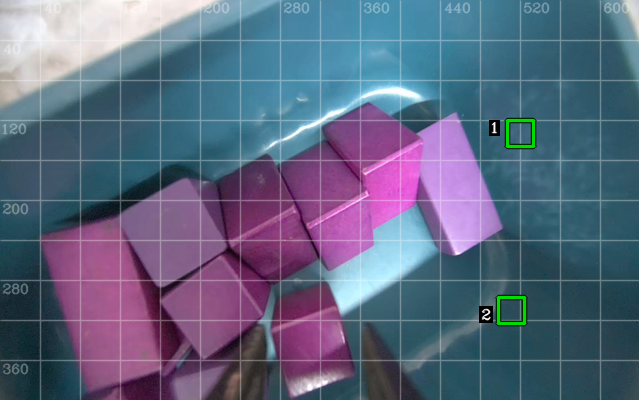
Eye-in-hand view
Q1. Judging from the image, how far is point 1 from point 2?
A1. 78 millimeters

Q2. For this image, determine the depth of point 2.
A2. 108 millimeters

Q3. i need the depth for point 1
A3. 93 millimeters

